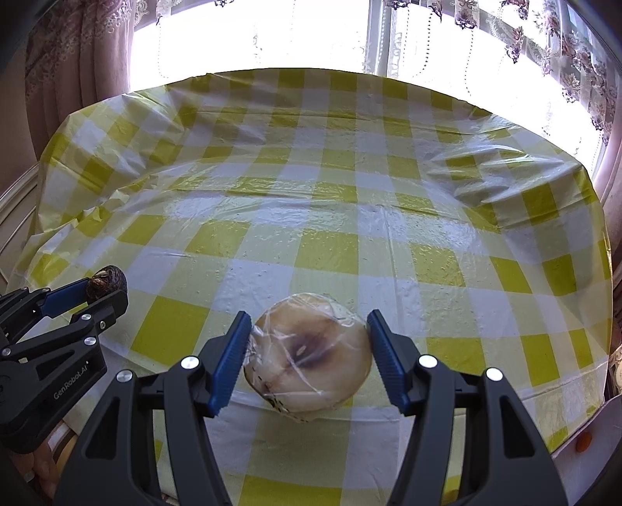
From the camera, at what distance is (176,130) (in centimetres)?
40.2

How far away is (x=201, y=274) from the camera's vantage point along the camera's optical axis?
0.199 meters

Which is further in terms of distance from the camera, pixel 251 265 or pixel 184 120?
pixel 184 120

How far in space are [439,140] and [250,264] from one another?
0.425 metres

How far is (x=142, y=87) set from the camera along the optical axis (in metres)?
0.367

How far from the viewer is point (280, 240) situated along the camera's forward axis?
234 millimetres

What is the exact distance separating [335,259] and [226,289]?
0.099 meters

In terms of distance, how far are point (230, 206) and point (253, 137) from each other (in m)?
0.217

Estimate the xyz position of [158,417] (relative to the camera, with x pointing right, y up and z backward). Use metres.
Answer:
(-0.101, -0.107, -0.108)

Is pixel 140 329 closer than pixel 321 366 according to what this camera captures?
No

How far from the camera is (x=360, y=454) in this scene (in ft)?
0.341

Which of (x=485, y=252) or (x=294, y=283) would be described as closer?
(x=294, y=283)

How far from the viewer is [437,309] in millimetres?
180

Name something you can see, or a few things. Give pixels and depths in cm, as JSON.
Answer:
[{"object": "dark fruit", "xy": [109, 280], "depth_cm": 12.9}, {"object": "cloth", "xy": [331, 175], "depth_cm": 34.4}]

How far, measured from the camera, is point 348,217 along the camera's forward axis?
0.874ft

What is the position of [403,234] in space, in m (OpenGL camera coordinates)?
(0.103, 0.024, -0.250)

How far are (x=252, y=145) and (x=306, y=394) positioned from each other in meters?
0.429

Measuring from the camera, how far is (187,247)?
0.731 ft
